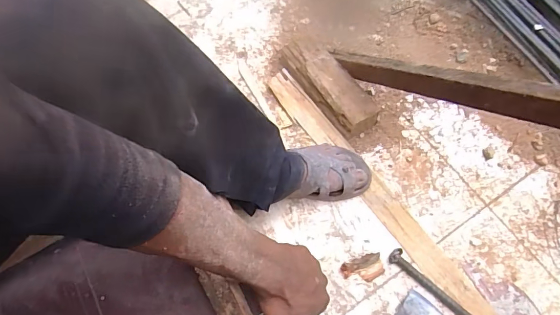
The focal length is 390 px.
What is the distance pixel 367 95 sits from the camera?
0.742 m

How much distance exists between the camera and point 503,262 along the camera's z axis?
0.648 meters

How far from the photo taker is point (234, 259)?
345 millimetres

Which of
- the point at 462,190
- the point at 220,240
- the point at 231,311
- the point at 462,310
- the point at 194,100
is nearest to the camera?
the point at 220,240

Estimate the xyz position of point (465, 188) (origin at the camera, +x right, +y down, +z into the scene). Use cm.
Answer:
(33.8, 5.7, 70.5)

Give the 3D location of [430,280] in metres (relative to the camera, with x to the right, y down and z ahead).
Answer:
(0.245, 0.201, 0.629)

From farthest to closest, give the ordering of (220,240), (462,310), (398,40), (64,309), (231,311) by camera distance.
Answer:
1. (398,40)
2. (462,310)
3. (64,309)
4. (231,311)
5. (220,240)

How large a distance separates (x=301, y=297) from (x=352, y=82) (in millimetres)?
458

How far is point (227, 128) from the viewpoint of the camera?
0.443 meters

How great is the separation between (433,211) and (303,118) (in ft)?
0.945

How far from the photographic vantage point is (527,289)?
630 millimetres

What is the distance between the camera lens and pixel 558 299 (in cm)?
62.4

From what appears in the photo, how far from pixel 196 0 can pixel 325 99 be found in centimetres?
39.3

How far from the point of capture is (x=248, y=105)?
44.0 centimetres

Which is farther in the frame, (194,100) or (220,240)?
(194,100)

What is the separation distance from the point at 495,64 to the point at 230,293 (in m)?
0.730

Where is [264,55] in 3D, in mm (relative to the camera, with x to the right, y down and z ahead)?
(-32, -215, 819)

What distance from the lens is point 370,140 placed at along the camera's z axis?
2.410 feet

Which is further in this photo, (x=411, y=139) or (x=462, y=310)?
(x=411, y=139)

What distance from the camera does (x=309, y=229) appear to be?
0.661m

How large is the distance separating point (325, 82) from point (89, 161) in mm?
556

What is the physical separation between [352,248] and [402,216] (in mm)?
108
